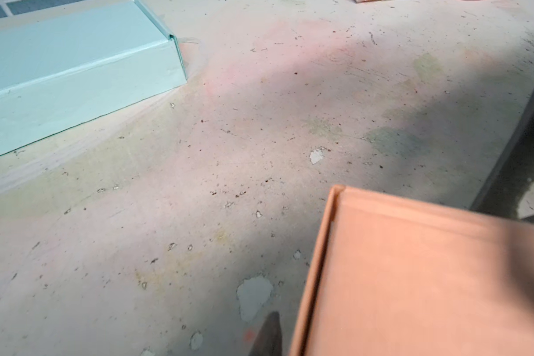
What's the remaining forward stroke to the light blue box seen at column 35, row 79? Report lengths in cm. Just the number. Answer: 15.3
Sideways and up-down adjustment to point the claw at the light blue box seen at column 35, row 79? Report lengths in cm. Answer: left by 19.4 / up by 3.7
